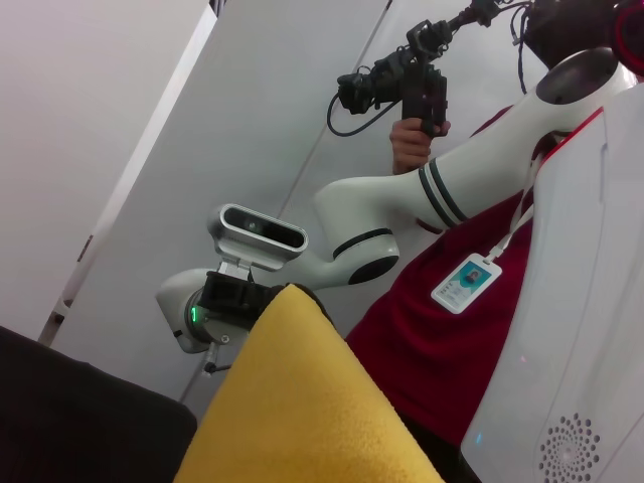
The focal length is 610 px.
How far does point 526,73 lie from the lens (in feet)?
4.46

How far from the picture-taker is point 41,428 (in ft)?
2.38

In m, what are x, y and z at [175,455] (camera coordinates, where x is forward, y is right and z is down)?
(0.785, -0.178, 0.268)

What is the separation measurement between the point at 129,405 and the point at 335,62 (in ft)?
3.10

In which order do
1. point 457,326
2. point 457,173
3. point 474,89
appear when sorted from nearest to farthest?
1. point 457,173
2. point 457,326
3. point 474,89

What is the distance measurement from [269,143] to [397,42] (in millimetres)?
380

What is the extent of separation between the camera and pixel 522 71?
135.8 centimetres

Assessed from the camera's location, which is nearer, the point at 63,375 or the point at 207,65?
the point at 63,375

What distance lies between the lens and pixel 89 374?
797 mm

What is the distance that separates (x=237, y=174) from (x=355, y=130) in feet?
0.97

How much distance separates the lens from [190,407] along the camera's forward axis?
4.701ft

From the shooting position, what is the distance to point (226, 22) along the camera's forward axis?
1468 mm

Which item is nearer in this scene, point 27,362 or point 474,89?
point 27,362

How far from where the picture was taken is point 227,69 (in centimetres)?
146.2

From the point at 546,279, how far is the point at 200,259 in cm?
115.8

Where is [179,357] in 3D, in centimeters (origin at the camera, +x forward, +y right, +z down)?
(143.6, -31.7, 26.4)

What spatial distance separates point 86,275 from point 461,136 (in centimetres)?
95.1

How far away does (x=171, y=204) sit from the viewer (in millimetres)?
1461

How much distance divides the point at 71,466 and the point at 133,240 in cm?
81.4

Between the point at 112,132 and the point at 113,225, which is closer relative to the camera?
the point at 112,132

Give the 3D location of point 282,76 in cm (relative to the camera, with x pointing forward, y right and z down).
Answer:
(144.9, -7.8, -39.6)

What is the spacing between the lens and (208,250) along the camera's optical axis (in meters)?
1.45

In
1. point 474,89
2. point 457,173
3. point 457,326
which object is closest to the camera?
point 457,173
